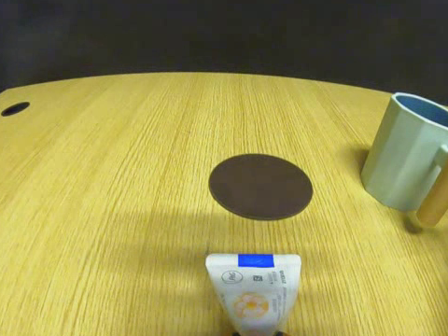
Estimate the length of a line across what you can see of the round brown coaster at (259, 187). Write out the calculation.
Real span ~ 9.6 cm
Edges: (208, 187), (312, 187)
Apparent span = 312 - 208 = 104 px
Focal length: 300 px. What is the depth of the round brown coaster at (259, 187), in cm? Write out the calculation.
Distance = focal length * real span / apparent span = 300 * 9.6 / 104 = 27.7 cm
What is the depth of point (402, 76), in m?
0.47
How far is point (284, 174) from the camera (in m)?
0.29
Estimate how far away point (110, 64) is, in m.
0.42
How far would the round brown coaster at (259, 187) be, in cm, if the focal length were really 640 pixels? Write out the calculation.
Distance = focal length * real span / apparent span = 640 * 9.6 / 104 = 59.1 cm
